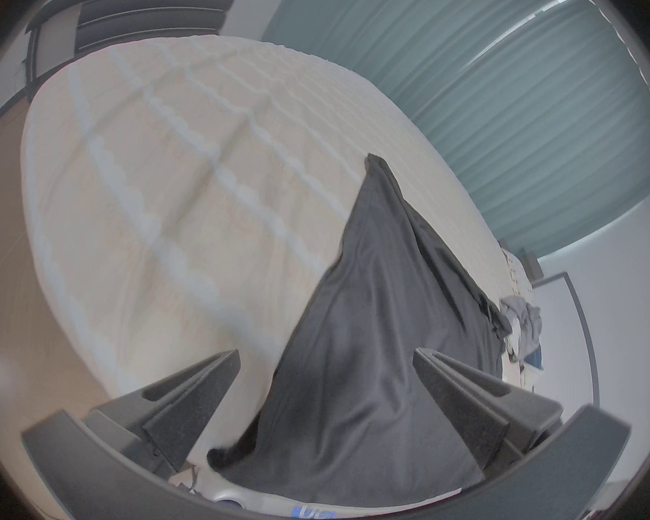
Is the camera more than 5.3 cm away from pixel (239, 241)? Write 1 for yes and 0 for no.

1

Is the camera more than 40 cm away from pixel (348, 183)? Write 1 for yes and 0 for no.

0

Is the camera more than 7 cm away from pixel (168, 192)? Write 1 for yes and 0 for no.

1

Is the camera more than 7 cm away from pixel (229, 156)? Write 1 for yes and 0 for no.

1

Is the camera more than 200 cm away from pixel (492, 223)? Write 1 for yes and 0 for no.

0

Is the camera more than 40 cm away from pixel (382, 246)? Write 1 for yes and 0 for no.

0

